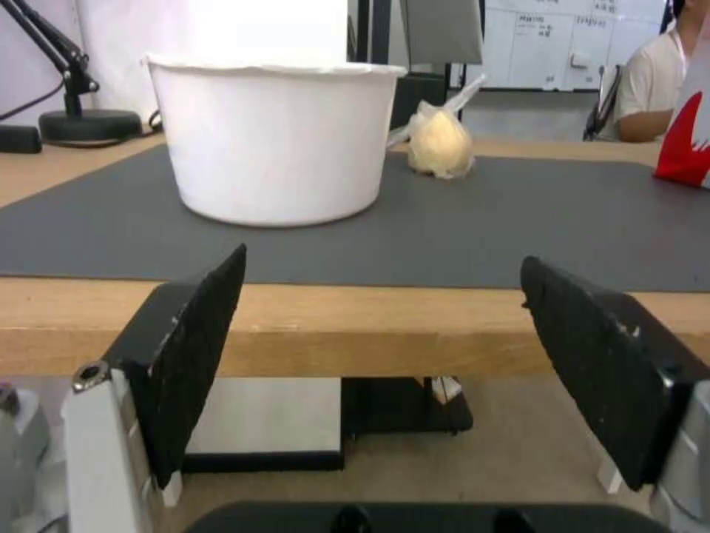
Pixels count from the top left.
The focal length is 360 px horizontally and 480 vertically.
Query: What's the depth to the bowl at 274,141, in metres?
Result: approximately 0.240 metres
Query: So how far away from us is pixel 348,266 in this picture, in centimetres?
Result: approximately 22.8 centimetres
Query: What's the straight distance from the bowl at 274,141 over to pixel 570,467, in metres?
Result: approximately 1.306 metres
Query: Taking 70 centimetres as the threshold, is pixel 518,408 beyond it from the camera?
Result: yes
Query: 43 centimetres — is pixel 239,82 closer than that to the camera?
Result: yes
